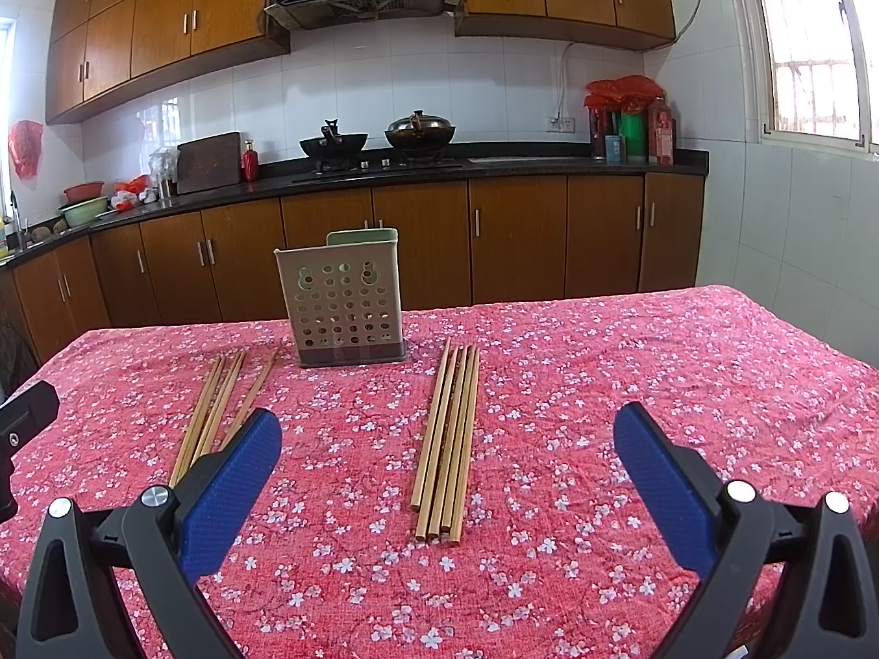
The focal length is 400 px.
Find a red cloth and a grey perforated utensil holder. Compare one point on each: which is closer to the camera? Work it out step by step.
Red cloth: at (559, 591), depth ≈ 18.8 cm
Grey perforated utensil holder: at (343, 286), depth ≈ 42.6 cm
Depths: 18.8 < 42.6
Closer: red cloth
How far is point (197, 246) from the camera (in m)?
1.530
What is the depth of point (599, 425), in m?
0.332
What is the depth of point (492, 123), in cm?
203.1
